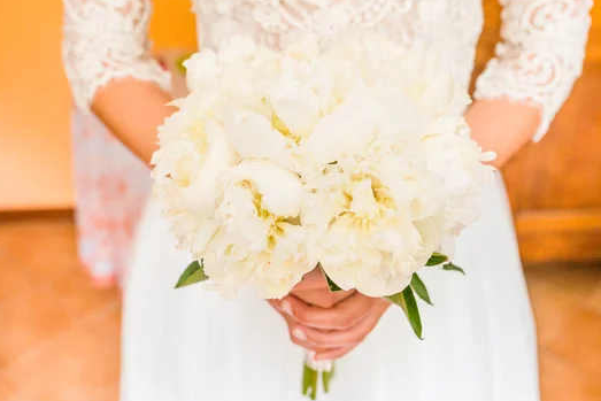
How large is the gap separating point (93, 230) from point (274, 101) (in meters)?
1.85

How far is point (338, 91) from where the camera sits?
632mm

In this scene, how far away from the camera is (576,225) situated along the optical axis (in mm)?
2205

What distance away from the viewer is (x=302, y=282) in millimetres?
779

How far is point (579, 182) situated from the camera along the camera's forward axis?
7.00 feet

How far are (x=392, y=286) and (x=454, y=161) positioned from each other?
0.43 feet

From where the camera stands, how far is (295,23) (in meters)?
0.94

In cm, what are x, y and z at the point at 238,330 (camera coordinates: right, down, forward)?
(-9, 18, 98)

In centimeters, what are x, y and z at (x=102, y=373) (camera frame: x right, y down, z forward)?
(-60, 52, 210)

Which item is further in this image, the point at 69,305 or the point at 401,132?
the point at 69,305

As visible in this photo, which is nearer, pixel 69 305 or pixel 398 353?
pixel 398 353

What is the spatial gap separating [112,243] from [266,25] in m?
1.56

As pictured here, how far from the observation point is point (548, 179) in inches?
83.7

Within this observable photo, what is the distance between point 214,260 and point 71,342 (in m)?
1.73

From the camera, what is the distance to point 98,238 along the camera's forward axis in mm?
2327

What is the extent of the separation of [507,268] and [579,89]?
1.11 m

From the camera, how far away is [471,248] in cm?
103

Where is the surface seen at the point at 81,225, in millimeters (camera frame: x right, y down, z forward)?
(-745, 86, 2344)

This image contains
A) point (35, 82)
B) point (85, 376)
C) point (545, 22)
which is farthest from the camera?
point (35, 82)

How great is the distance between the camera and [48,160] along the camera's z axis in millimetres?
2646

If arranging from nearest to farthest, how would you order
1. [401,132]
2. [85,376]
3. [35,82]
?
[401,132] → [85,376] → [35,82]

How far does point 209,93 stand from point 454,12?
1.49 ft

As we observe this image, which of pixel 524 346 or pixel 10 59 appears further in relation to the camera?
pixel 10 59
